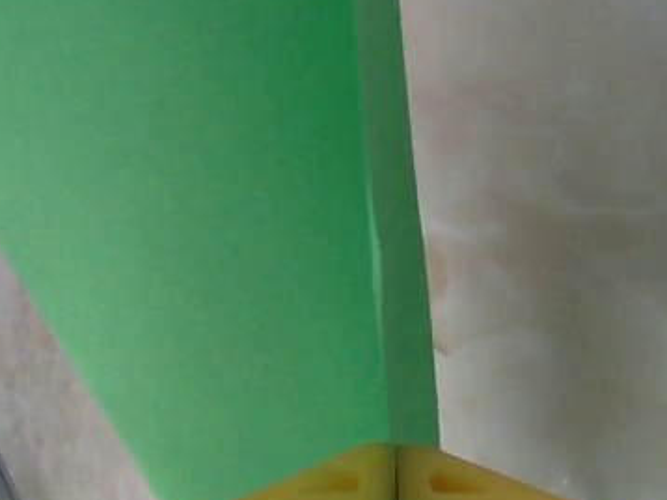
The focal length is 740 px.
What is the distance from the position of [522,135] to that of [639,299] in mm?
44

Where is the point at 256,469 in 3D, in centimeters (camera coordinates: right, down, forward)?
(-1.4, 3.9, 13.6)

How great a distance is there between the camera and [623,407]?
140 millimetres

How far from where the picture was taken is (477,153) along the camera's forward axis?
16.9 cm

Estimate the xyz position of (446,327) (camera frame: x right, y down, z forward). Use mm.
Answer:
(28, 19, 179)

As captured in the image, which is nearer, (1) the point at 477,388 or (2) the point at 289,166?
(2) the point at 289,166

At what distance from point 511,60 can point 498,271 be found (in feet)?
0.156

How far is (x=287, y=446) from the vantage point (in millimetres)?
132

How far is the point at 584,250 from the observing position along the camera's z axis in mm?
145

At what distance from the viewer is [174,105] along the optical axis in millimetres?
107

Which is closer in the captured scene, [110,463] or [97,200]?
[97,200]

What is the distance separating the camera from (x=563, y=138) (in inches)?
5.85

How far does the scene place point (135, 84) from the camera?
0.107 meters

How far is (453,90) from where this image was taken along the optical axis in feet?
0.573

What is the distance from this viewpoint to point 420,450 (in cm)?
8.9

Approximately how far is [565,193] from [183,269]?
3.11 inches

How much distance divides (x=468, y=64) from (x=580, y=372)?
0.245ft

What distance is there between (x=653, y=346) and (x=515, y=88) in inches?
2.45

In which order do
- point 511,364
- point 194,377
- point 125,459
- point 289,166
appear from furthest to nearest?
point 125,459, point 511,364, point 194,377, point 289,166

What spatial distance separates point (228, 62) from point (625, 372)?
0.308 ft

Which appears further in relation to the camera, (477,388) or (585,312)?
(477,388)

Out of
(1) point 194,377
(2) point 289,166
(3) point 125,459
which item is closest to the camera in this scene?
(2) point 289,166

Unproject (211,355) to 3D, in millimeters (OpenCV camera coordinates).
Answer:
(-20, 18, 127)
